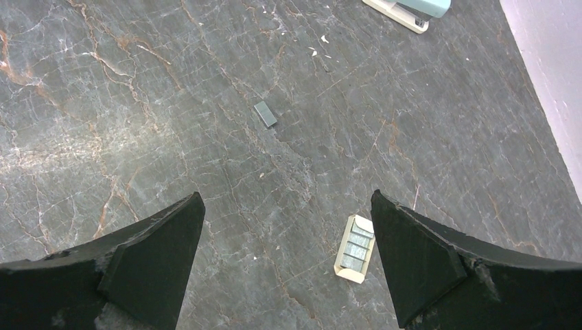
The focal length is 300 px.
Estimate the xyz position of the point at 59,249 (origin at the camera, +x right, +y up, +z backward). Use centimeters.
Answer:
(-18.2, -6.6, -23.2)

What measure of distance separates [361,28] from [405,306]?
0.354 meters

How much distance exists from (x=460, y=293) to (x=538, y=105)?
21.47 inches

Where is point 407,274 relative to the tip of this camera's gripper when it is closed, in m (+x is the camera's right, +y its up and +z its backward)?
(0.043, -0.022, 0.045)

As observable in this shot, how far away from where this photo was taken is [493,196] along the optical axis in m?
0.399

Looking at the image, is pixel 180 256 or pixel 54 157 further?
pixel 54 157

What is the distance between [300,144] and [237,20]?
0.497ft

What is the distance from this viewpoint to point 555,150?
46.0 cm

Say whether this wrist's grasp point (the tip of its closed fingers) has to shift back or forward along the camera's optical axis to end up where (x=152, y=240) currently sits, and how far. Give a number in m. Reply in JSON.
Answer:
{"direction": "back", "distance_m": 0.056}

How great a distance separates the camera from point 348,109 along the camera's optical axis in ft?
1.137

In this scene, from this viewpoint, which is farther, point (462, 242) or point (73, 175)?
point (73, 175)

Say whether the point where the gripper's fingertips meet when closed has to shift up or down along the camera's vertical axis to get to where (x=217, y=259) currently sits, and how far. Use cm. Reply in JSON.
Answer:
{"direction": "down", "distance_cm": 6.8}

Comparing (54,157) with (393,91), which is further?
(393,91)

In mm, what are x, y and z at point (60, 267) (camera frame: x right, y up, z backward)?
(-46, -20, -58)

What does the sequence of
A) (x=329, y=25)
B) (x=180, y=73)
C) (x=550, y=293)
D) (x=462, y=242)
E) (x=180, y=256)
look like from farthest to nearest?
(x=329, y=25), (x=180, y=73), (x=180, y=256), (x=462, y=242), (x=550, y=293)

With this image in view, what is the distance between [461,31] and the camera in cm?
43.8

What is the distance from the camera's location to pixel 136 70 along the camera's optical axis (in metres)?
0.276

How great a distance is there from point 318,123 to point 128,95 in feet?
0.624

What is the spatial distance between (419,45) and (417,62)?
27 millimetres

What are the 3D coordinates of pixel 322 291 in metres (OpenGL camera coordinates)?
(0.033, -0.126, -0.297)

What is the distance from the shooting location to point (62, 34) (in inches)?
10.26

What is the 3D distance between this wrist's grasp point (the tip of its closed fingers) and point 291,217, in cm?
15.5

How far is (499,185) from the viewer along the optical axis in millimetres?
406

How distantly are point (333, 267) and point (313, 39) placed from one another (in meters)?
0.257

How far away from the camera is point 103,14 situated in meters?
0.275

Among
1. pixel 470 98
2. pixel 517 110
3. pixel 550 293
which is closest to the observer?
pixel 550 293

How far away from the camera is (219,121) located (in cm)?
29.4
